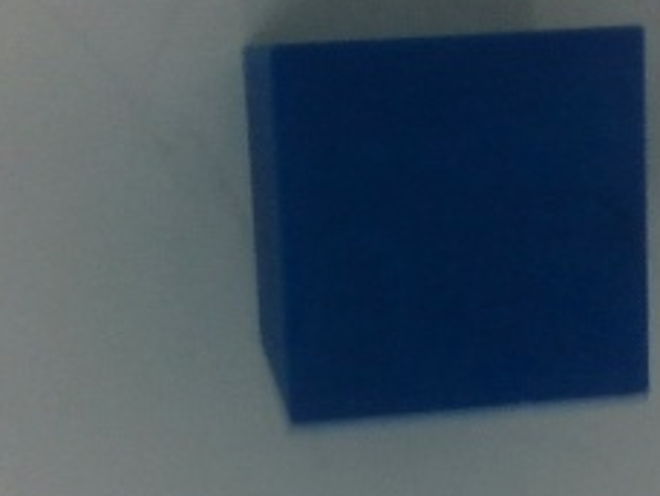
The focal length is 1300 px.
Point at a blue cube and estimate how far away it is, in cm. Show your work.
Position in the image: (448, 148)
Edge pixels: (442, 39), (461, 407)
Span in pixels = sqrt((461 - 442)**2 + (407 - 39)**2) = 368 px
True span ~ 4.9 cm
Depth = focal length * true span / span in pixels = 1300 * 4.9 / 368 = 17.3 cm
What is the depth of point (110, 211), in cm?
21.2
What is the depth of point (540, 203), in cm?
17.5
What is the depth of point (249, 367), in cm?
22.0
